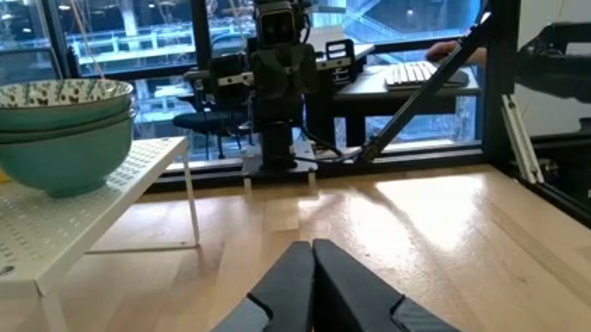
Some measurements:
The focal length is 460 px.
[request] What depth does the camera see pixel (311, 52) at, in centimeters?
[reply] About 59.0 cm.
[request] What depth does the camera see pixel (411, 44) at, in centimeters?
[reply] About 335.2 cm.
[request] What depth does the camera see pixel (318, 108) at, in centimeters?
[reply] About 122.4 cm.
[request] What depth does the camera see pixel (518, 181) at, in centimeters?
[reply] About 69.9 cm.
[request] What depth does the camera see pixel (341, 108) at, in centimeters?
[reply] About 121.1 cm.
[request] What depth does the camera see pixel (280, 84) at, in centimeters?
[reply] About 59.2 cm.
